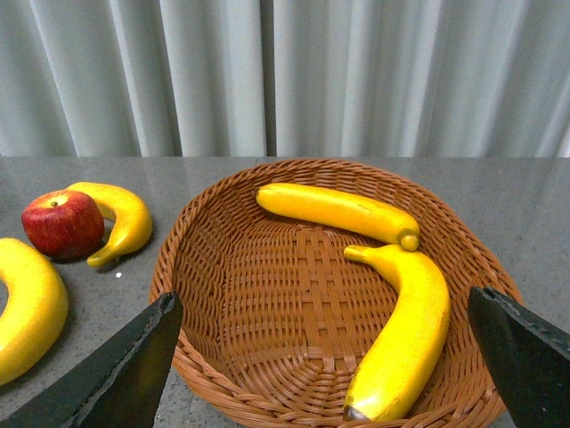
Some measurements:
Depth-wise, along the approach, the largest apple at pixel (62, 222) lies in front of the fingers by 0.218 m.
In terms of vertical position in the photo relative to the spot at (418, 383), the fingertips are further up.
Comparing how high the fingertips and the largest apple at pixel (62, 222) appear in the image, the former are lower.
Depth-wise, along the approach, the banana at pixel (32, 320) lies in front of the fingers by 0.111 m.
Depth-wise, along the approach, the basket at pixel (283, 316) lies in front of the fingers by 0.137 m.
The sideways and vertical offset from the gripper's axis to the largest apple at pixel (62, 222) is 0.225 m left and 0.105 m down.
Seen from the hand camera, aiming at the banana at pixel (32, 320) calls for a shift down.
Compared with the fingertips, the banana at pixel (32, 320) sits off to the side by 0.196 m left.
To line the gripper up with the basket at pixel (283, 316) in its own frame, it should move 0.010 m left and 0.147 m down.
